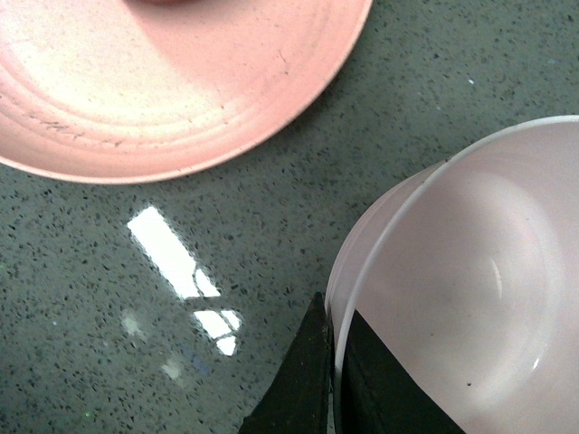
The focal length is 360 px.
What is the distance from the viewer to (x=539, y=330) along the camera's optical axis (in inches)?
5.51

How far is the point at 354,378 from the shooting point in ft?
0.24

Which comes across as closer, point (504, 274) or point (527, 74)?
point (504, 274)

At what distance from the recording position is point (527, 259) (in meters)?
0.14

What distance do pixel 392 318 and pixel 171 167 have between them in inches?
4.21

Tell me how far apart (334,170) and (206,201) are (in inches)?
2.51

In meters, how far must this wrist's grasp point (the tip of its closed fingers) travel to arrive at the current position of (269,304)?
0.08

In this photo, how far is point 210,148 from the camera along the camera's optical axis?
15.7 centimetres

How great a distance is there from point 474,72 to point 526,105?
0.03 m

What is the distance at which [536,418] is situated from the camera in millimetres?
131

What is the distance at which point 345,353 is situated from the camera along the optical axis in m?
0.08

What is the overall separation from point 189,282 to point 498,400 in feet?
0.45

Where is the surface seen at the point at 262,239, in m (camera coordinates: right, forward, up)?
(-0.013, 0.174, -0.009)

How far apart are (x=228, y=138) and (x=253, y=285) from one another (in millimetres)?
69

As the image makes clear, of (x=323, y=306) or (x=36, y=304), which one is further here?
(x=36, y=304)

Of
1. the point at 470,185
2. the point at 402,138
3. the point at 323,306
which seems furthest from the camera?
the point at 402,138

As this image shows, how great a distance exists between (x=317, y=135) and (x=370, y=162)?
0.096 ft

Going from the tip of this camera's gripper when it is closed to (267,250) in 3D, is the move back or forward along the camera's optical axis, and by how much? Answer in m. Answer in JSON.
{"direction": "forward", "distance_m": 0.074}

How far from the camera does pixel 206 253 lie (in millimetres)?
172

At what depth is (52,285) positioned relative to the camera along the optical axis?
6.53 inches

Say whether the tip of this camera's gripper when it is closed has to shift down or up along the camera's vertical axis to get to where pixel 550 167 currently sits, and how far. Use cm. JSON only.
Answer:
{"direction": "up", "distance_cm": 4.0}

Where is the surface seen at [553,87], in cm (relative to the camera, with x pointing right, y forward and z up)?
(13.6, 18.5, 7.0)

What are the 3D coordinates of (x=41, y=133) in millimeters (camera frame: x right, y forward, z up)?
(-112, 160, 40)

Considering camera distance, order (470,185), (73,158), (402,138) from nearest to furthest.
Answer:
(470,185) < (73,158) < (402,138)

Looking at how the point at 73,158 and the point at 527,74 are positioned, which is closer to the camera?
the point at 73,158

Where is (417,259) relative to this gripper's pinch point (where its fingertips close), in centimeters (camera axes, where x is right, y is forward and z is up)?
(4.2, 4.0, 0.7)

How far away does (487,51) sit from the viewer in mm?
184
